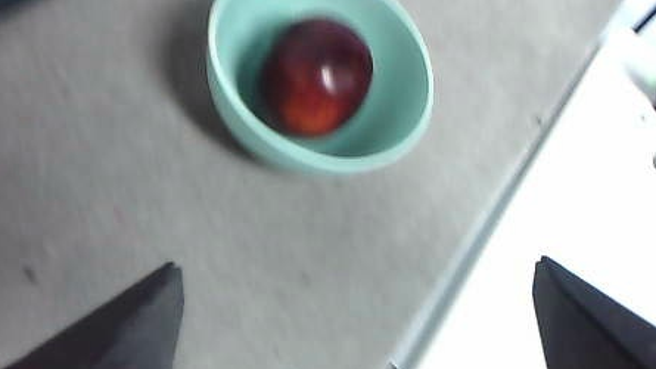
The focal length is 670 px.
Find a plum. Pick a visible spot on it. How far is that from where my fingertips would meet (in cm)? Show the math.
Where the fingertips would meet: pixel (366, 278), depth ~ 12.3 cm
Plum: pixel (316, 76), depth ~ 33.3 cm
Forward = object depth - fingertip depth = 33.3 - 12.3 = 21.0 cm
Right of the fingertips ~ -2.3 cm
Down from the fingertips ~ -5.0 cm
Straight-line distance = sqrt(forward**2 + right**2 + down**2) = sqrt(21.0**2 + (-2.3)**2 + (-5.0)**2) = 21.7 cm
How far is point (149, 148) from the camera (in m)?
0.33
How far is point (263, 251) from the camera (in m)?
0.33
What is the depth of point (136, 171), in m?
0.32
